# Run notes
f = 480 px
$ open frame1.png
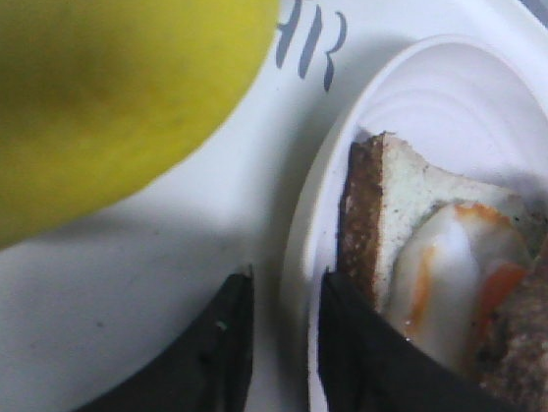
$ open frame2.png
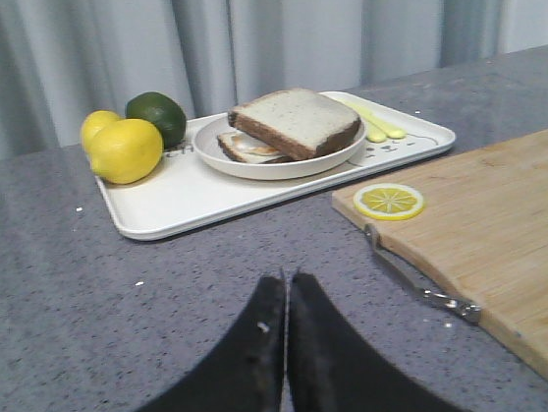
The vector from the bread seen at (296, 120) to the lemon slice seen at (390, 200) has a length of 16 centimetres.
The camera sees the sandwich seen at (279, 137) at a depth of 48 centimetres.
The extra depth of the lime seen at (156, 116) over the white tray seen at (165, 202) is 9 centimetres.
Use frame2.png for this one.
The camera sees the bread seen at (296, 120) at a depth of 51 centimetres.
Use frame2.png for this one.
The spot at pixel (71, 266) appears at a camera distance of 39 centimetres.
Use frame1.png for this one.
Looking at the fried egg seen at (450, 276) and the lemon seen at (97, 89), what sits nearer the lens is the lemon.
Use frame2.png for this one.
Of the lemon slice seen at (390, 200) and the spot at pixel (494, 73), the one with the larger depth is the spot at pixel (494, 73).
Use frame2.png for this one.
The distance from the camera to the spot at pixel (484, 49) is 90 centimetres.
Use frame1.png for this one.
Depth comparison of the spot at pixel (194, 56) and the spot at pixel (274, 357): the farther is the spot at pixel (274, 357).
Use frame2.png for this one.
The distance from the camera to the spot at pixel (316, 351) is 8 centimetres.
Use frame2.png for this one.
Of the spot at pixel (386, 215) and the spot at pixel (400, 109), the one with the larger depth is the spot at pixel (400, 109).
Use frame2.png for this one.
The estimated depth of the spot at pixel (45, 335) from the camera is 32 centimetres.
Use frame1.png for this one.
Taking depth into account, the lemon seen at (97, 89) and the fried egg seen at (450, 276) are 13 centimetres apart.
